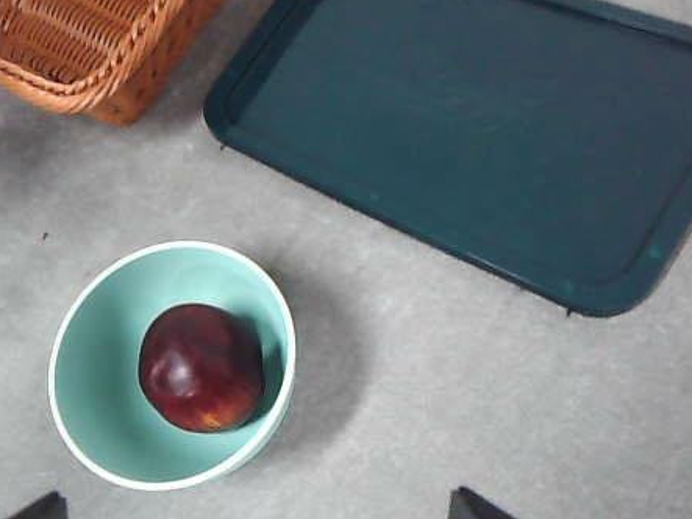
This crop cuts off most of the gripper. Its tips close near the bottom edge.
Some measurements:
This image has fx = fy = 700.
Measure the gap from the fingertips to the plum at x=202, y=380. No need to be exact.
19 centimetres

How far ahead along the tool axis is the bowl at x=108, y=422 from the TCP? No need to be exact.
20 centimetres

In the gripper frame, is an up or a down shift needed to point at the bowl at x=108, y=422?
Down

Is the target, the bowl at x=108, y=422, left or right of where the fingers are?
Left

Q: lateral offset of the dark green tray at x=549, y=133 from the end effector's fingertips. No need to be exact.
15 centimetres right

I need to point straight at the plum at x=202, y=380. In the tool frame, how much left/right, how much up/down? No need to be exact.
3 centimetres left and 6 centimetres down

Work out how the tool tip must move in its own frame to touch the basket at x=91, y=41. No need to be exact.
11 centimetres left, 9 centimetres up and 40 centimetres forward

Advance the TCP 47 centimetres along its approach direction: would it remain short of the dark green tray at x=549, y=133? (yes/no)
No

